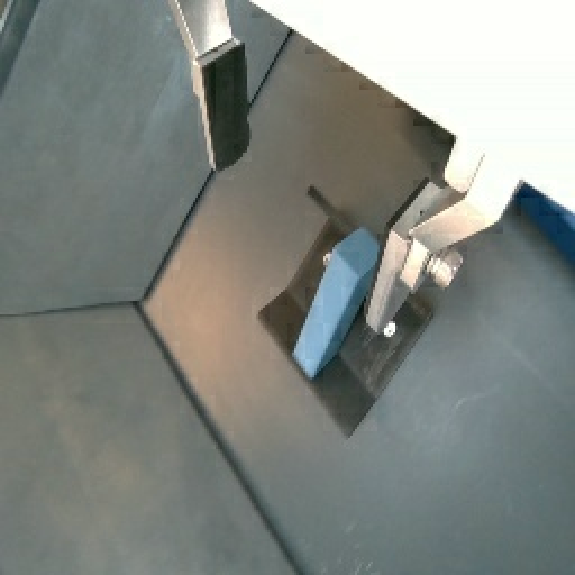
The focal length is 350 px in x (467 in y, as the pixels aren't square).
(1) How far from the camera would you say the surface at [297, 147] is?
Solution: 37.5 cm
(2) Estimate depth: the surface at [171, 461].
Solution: 36.7 cm
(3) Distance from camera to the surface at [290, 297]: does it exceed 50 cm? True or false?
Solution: false
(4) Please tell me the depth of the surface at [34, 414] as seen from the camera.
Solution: 36.8 cm
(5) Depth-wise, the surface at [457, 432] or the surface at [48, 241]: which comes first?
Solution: the surface at [457, 432]
